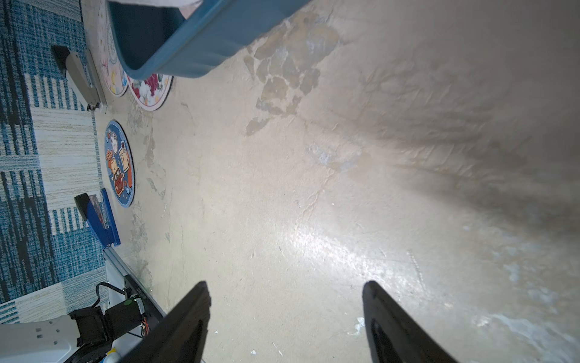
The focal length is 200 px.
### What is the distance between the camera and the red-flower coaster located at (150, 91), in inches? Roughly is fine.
I'd say 13 inches.

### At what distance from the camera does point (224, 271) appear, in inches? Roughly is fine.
It's 11 inches away.

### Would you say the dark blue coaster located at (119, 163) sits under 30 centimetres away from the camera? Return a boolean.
false

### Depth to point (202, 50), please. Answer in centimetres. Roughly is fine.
16 centimetres from the camera.

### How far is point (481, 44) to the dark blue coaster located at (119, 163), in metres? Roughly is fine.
Best guess: 0.60 metres.

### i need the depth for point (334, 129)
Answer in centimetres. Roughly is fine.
The camera is 16 centimetres from point (334, 129).

